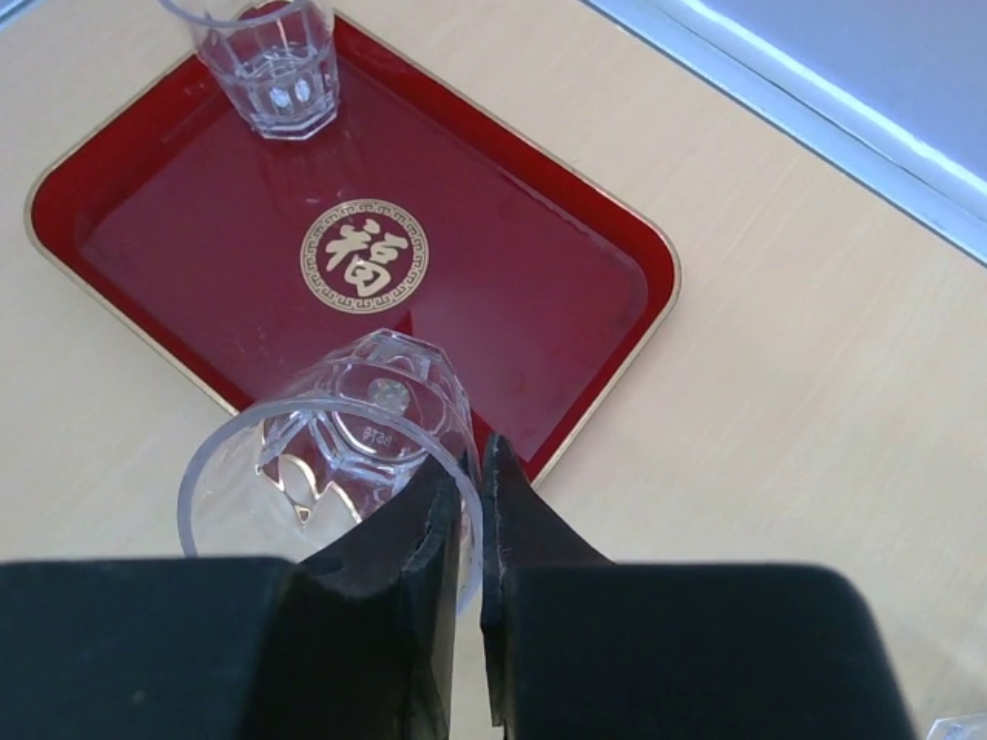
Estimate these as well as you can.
**Suppose the red tray seen at x=196, y=224 gets flicked horizontally so it leaves the picture as soon as possible. Does it go left or right?**
Left.

**Does the right half of the photo contain more or less of the red tray seen at x=196, y=224 than the left half?**
Less.

